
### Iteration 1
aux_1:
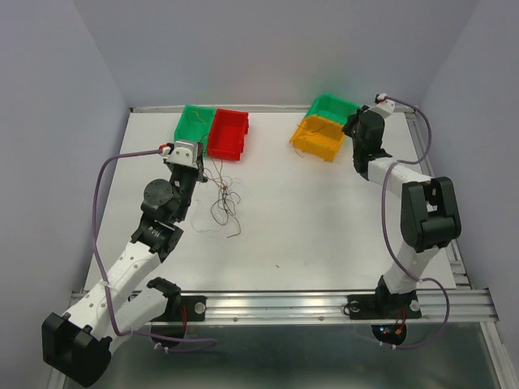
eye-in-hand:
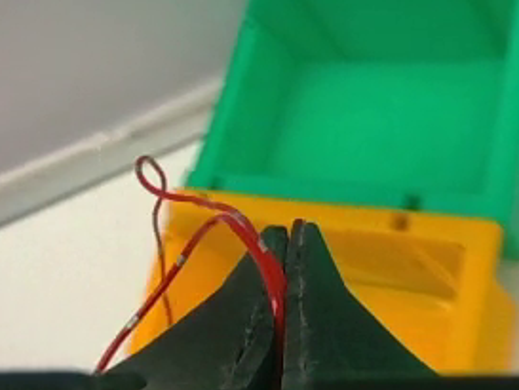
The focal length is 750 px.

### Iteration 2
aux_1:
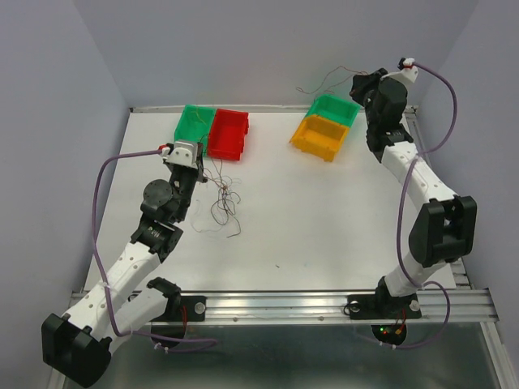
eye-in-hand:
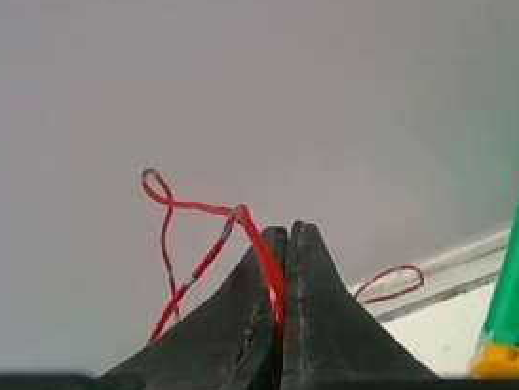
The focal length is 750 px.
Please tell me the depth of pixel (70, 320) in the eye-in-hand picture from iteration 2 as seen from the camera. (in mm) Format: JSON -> {"answer_mm": 693}
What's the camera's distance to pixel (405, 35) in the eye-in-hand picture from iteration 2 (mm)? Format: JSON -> {"answer_mm": 406}
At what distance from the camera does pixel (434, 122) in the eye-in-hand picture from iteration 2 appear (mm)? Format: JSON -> {"answer_mm": 460}
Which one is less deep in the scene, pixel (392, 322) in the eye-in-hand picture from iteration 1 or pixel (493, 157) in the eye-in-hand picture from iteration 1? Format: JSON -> {"answer": "pixel (493, 157) in the eye-in-hand picture from iteration 1"}
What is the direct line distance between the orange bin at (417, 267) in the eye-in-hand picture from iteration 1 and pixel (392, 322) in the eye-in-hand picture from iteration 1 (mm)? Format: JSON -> {"answer_mm": 49}
